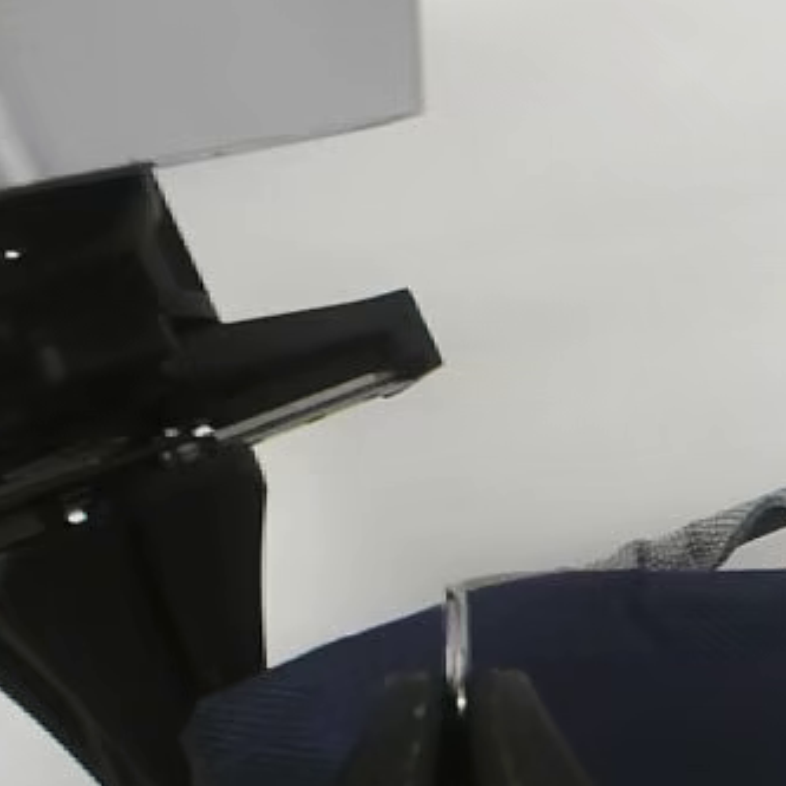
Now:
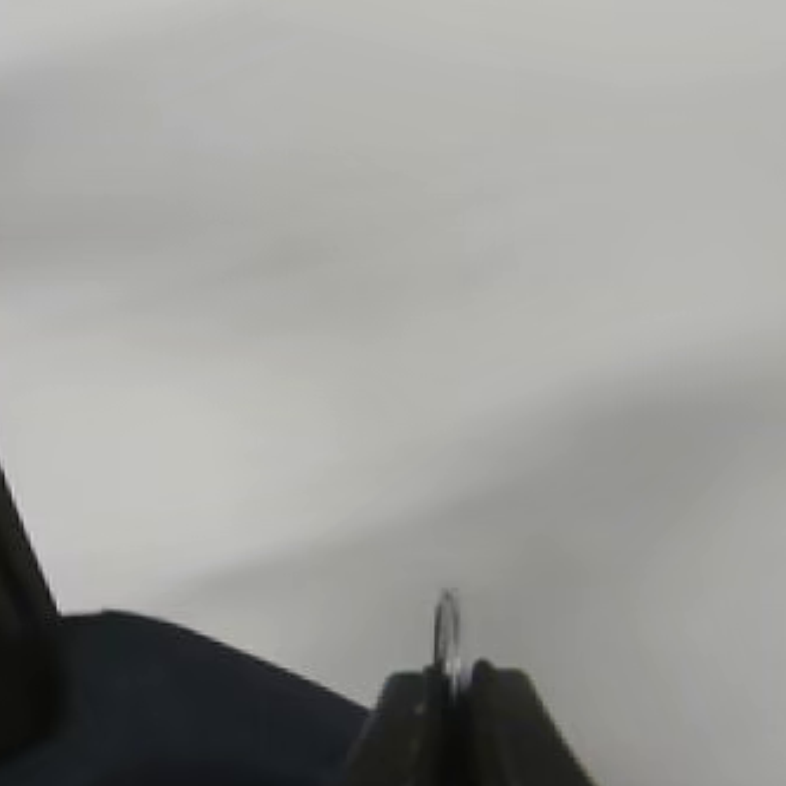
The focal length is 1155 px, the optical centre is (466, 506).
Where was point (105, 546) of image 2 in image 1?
[456, 524]
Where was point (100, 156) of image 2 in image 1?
[401, 183]
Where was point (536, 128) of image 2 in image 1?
out of view
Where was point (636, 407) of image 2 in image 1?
out of view
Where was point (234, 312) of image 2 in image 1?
[542, 331]
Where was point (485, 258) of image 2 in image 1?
[758, 301]
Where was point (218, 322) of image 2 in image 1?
[529, 338]
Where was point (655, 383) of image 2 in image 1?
out of view
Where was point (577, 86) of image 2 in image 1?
out of view
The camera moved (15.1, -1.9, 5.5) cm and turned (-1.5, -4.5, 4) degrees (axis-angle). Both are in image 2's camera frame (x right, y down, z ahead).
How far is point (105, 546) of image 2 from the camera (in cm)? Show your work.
Match in image 1: (456, 524)
Lens distortion: small
Without the rotation = (456, 524) rotated by (1.5, 4.5, -4) degrees = (547, 491)
Parallax in x = 547 − 105 = 442 px
Pixels from centre = 547 − 466 = 81 px
Depth = (focal length × move right − pixels from centre × move ahead) / parallax = (1155 × 15.1 − 81 × 5.5) / 442 = (17440.5 − 445.5) / 442 = 16995 / 442 = 38.5 cm
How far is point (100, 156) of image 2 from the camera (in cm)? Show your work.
Match in image 1: (401, 183)
Lens distortion: small
Without the rotation = (401, 183) rotated by (1.5, 4.5, -4) degrees = (468, 153)
Parallax in x = 468 − 100 = 368 px
Pixels from centre = 468 − 466 = 2 px
Depth = (focal length × move right − pixels from centre × move ahead) / parallax = (1155 × 15.1 − 2 × 5.5) / 368 = (17440.5 − 11) / 368 = 17429.5 / 368 = 47.4 cm
